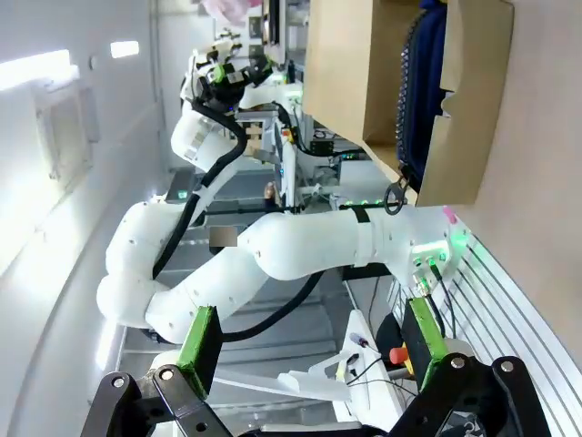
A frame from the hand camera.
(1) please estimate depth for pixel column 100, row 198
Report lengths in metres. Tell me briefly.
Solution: 3.58 meters.
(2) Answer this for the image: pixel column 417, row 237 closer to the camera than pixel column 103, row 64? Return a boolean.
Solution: True
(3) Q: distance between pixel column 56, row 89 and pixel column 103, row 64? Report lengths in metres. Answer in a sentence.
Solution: It's about 1.30 meters.
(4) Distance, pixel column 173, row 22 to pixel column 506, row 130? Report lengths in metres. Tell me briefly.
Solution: Close to 5.30 meters.
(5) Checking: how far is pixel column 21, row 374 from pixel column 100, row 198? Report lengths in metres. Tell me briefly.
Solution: About 2.47 meters apart.
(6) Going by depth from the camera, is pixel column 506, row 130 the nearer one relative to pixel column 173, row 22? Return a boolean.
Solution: True
